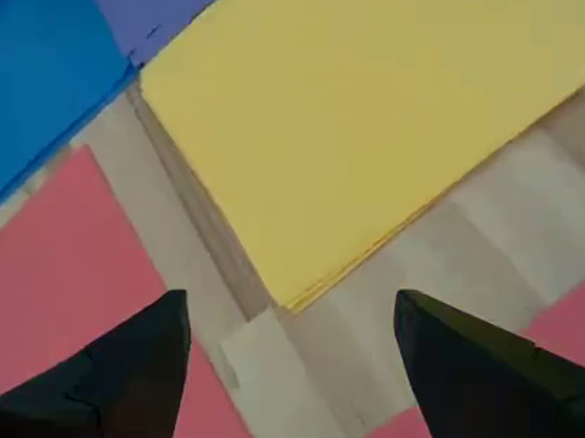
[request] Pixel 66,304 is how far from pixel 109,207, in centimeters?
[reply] 8.6 centimeters
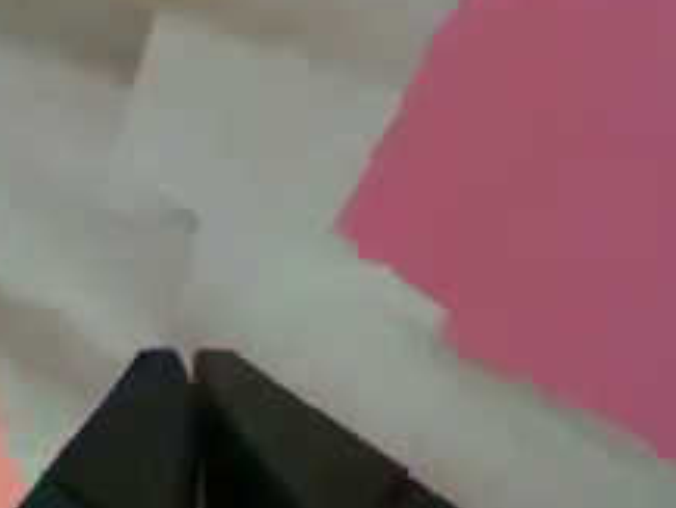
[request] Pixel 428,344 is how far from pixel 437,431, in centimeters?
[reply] 1.8 centimeters
